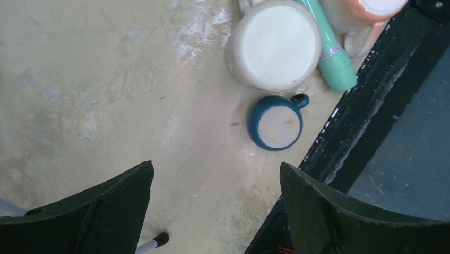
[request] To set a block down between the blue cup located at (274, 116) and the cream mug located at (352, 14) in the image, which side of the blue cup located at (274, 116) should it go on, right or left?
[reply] right
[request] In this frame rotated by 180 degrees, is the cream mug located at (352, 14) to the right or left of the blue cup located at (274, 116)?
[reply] left
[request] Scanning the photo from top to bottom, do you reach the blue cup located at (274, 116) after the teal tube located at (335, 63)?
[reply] yes
